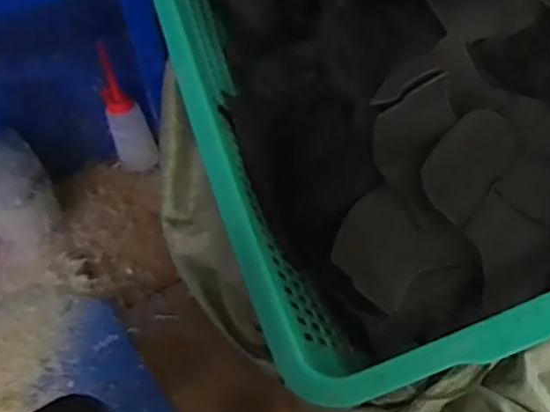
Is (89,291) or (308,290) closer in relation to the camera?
(308,290)

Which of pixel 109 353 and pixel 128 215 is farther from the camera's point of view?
pixel 128 215

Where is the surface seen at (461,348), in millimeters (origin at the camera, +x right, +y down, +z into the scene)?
(122, 93, 375)

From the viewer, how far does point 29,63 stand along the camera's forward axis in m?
0.703

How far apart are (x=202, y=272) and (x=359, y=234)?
23.1 cm

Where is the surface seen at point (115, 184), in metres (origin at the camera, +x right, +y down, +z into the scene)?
(-0.215, -0.029, 0.815)

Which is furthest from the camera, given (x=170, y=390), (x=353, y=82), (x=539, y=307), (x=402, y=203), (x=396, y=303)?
(x=170, y=390)

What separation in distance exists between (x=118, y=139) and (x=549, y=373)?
0.584m

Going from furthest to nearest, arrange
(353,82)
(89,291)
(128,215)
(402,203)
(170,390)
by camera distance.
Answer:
(128,215), (89,291), (170,390), (353,82), (402,203)

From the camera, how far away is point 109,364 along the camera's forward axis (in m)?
0.645

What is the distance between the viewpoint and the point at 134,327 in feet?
2.198

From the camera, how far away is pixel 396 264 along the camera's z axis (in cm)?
46.3

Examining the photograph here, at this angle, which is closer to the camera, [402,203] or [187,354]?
[402,203]

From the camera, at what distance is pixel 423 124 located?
0.481m

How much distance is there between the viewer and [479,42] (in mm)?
541

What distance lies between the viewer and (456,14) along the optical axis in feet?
1.810

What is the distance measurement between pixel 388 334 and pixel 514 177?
18.2 centimetres

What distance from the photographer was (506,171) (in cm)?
51.2

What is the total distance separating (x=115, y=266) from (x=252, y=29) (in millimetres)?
329

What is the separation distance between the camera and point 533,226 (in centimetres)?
51.0

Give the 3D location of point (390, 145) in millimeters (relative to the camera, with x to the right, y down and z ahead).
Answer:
(97, -50, 481)

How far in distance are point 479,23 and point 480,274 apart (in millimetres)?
244

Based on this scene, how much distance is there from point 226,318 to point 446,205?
0.259 meters
